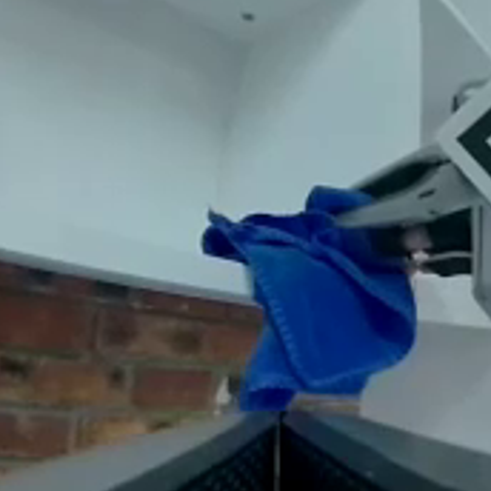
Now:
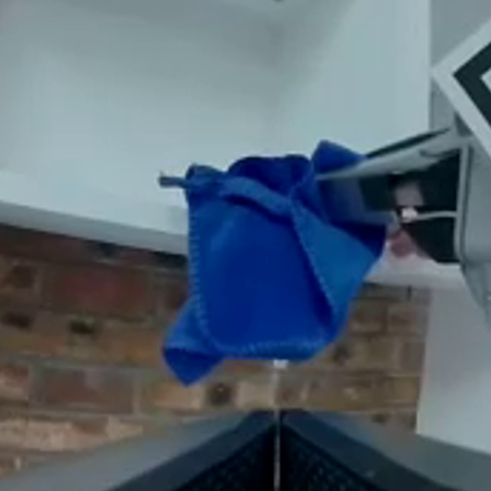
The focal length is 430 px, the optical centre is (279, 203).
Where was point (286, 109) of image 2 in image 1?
[245, 140]
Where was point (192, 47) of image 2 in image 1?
[152, 57]
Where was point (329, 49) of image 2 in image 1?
[305, 79]
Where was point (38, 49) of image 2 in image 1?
out of view
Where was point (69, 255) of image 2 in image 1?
out of view
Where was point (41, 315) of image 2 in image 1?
out of view
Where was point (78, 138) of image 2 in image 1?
[20, 149]
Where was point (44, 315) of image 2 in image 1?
out of view
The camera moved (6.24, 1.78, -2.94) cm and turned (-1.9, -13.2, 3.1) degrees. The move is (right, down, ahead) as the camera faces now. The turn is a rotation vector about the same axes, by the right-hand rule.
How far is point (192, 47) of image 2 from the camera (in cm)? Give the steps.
Match in image 1: (152, 57)
Lens distortion: too large to triangulate
Depth by eye ≈ 50.3 cm
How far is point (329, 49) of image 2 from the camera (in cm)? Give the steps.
Match in image 1: (305, 79)
Lens distortion: too large to triangulate
Depth by eye ≈ 43.3 cm
